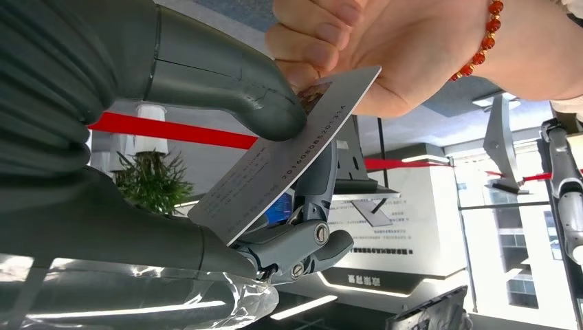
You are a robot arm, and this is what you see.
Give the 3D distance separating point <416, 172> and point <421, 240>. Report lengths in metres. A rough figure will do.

The distance is about 1.20 metres.

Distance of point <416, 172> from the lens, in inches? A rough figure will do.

That's 211 inches.

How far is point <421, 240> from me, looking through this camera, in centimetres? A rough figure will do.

Looks like 509 centimetres.

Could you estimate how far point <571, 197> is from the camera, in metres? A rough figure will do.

Around 1.33 metres.

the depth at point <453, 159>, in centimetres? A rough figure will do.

The depth is 585 centimetres.

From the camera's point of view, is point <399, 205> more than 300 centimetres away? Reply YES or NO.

YES

